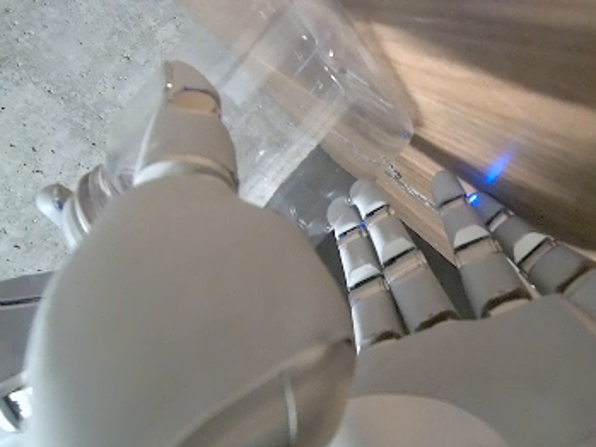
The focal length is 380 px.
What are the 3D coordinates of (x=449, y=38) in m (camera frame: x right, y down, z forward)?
(0.043, -0.049, 0.103)

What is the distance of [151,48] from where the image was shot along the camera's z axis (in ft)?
3.346

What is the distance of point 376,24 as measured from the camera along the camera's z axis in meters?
0.134

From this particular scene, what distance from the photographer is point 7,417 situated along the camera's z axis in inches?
8.62

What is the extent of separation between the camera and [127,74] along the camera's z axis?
101.5 centimetres

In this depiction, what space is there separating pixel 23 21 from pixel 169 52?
10.77 inches

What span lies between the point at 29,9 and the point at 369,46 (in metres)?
1.023

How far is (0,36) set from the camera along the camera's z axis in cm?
91.7

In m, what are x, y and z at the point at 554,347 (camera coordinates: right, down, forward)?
(0.042, 0.019, 0.055)

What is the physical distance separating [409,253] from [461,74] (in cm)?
5.5

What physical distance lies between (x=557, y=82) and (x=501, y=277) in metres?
0.048

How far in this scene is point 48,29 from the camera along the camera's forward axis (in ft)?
3.084

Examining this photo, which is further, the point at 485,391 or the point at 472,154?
the point at 472,154

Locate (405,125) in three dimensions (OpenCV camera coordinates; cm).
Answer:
(4.8, -3.9, 16.0)

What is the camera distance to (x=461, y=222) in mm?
121

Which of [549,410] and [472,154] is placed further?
[472,154]

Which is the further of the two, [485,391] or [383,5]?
[383,5]

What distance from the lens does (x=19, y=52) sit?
93.5 cm

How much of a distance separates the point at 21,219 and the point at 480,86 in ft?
3.740

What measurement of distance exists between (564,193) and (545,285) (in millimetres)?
36

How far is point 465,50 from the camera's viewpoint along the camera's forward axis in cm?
10.1
